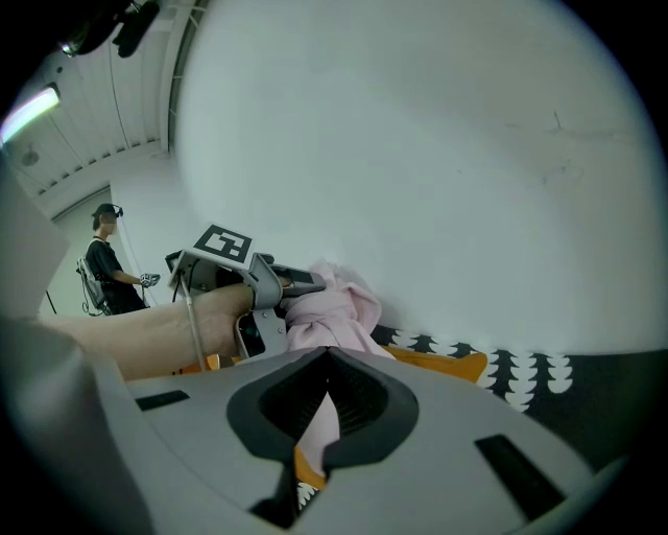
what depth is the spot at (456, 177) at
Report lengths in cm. 14.5 cm
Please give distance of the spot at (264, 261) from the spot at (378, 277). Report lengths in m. 0.201 m
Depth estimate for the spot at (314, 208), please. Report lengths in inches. 12.0 in
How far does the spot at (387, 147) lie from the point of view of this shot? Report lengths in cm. 17.8 cm
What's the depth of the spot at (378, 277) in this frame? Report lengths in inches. 11.2 in
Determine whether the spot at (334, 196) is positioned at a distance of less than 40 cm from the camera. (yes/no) Yes
